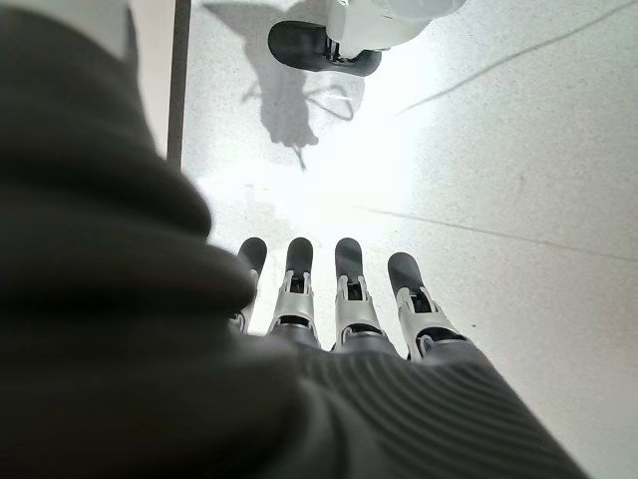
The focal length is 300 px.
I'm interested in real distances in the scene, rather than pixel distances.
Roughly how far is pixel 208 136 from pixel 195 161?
0.172ft

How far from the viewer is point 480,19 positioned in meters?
0.472

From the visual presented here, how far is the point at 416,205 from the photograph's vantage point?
0.556 metres

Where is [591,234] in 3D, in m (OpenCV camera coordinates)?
(0.546, -0.014, 0.535)

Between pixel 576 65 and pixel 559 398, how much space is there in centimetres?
66.1

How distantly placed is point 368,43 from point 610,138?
484 mm

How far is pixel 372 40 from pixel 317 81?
20.1cm

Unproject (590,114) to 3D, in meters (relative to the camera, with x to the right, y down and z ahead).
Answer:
(0.499, -0.213, 0.485)

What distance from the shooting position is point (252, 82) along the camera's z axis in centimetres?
51.7

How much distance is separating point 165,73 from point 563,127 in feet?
2.124

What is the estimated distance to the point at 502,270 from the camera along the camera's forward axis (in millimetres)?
571

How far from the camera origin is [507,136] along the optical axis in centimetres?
51.1

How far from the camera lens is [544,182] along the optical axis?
1.713 feet

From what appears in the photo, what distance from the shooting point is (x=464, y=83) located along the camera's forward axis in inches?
19.58

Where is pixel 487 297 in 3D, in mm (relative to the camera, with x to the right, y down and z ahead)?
(386, 112, 588)

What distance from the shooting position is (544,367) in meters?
0.615

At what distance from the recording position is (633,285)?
548mm

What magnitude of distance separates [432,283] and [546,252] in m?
0.212

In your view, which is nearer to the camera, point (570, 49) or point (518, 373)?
point (570, 49)
